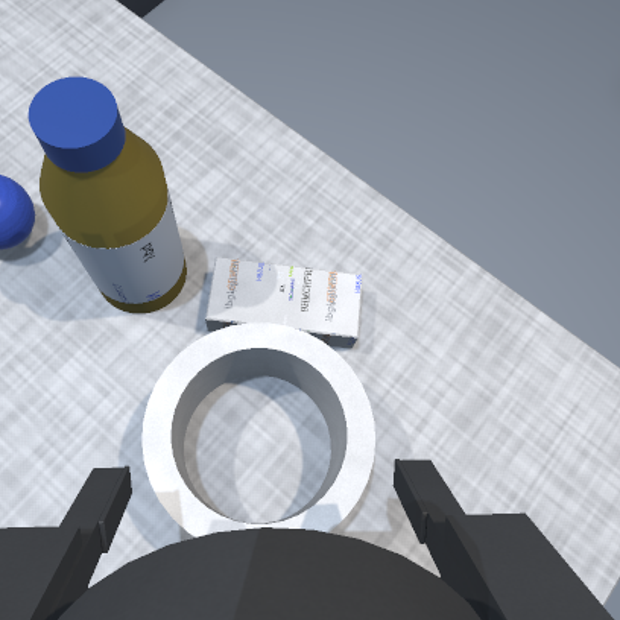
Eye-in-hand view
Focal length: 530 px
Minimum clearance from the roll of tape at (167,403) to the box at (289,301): 9 millimetres
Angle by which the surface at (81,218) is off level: 64°
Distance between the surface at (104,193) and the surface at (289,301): 112 millimetres
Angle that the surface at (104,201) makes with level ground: 64°
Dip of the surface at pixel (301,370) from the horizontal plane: 90°
